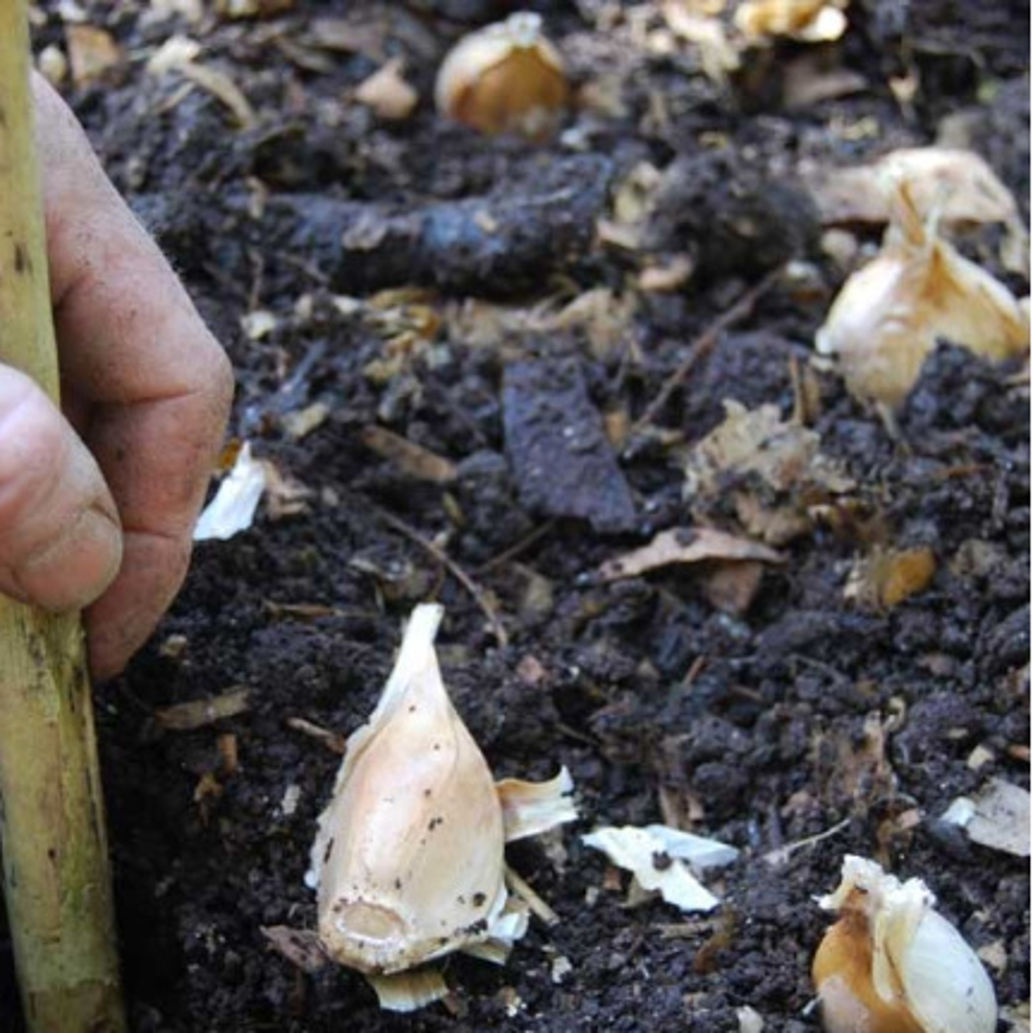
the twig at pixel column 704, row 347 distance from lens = 41.2 cm
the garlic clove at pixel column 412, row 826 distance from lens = 32.0 cm
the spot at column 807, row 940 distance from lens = 32.4 cm
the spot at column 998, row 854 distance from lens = 33.3 cm
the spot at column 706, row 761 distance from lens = 35.3 cm
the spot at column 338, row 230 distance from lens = 41.8 cm
